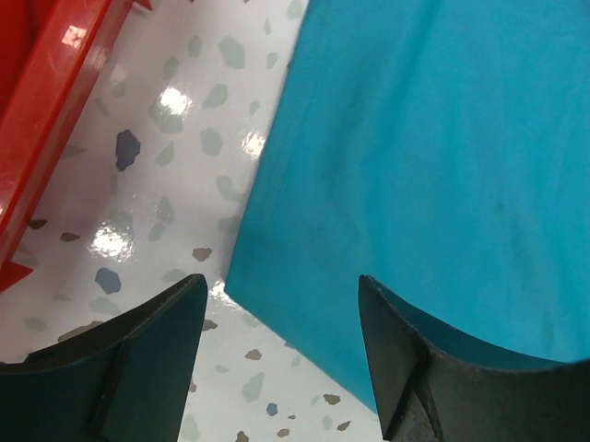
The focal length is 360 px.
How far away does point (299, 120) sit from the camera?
0.210 meters

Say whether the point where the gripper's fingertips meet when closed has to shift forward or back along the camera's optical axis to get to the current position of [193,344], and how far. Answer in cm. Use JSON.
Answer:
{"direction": "back", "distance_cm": 1.9}

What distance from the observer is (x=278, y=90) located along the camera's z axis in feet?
0.676

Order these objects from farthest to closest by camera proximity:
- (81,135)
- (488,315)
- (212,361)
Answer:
1. (488,315)
2. (212,361)
3. (81,135)

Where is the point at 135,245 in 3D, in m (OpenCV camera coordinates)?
(-0.092, 0.012, 0.200)

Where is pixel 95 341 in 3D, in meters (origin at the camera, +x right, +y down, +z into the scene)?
(-0.047, 0.027, 0.081)

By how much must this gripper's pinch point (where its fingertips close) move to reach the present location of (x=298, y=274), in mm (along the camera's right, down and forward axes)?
(6, 7, 77)

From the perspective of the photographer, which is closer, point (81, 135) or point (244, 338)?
point (81, 135)

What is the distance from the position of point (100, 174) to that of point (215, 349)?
0.397 feet

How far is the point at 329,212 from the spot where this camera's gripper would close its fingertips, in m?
0.086

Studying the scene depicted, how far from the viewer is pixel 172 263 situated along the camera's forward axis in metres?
0.207

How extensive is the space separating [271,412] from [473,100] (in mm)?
246

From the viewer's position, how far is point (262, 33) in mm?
199

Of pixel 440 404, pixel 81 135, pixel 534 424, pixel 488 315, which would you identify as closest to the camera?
pixel 534 424

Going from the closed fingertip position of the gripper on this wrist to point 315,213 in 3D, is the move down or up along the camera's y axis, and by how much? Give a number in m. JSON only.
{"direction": "up", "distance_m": 0.031}

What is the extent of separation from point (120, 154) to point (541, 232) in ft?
0.950

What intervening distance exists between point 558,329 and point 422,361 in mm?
283

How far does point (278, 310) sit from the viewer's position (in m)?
0.225

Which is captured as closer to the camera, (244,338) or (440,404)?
(440,404)

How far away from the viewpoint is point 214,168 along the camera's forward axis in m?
0.204

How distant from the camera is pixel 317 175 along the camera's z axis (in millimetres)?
218

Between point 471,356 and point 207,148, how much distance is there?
172 mm

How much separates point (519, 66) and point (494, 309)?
0.172m

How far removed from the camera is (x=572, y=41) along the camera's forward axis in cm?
24.4

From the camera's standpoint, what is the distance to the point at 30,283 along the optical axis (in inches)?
7.49

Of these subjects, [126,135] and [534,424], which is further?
[126,135]

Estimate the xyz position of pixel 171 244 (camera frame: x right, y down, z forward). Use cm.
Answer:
(-7.4, 1.2, 20.5)
